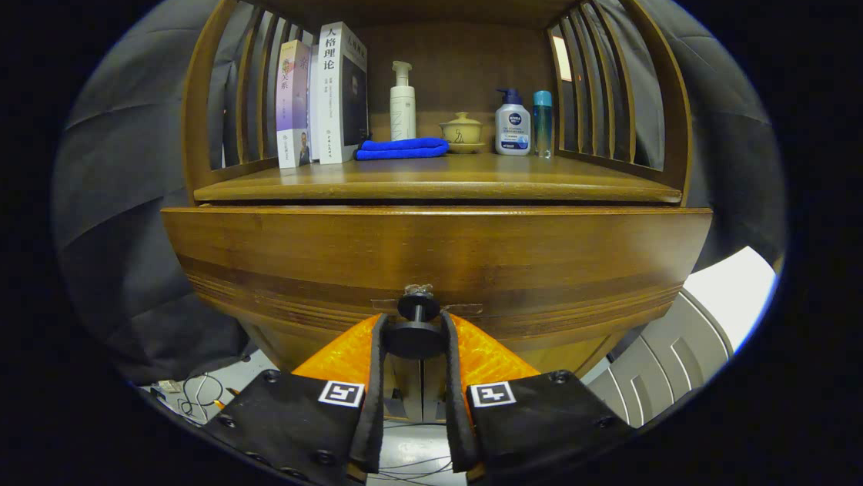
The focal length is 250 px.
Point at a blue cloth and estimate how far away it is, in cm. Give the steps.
Position in the image: (419, 148)
Edges: (356, 151), (448, 146)
Size in the image = √((448 − 356)² + (151 − 146)²) = 92 px
Real size ≈ 13.3 cm
Distance = focal length × real size / size in the image = 250 × 13.3 / 92 = 36.1 cm
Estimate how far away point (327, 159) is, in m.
0.327
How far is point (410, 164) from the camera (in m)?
0.290
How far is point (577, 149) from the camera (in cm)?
38.1
